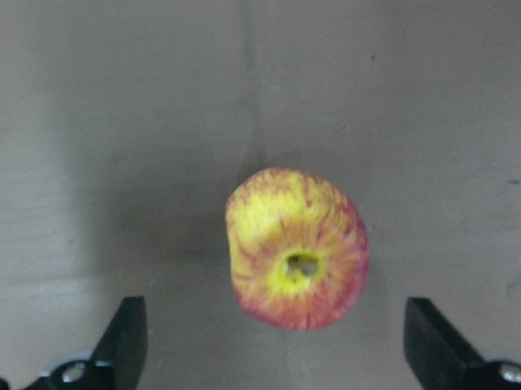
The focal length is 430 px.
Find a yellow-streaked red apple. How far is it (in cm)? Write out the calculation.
Location: (296, 234)
Edge pixels: (291, 170), (304, 329)
Apparent size = sqrt((304 - 291)^2 + (329 - 170)^2) = 160 px
Actual size ≈ 6.6 cm
Depth = focal length * actual size / apparent size = 430 * 6.6 / 160 = 17.7 cm
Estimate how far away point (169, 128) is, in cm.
21.9
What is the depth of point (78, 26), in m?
0.209
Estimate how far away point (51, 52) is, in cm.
21.2
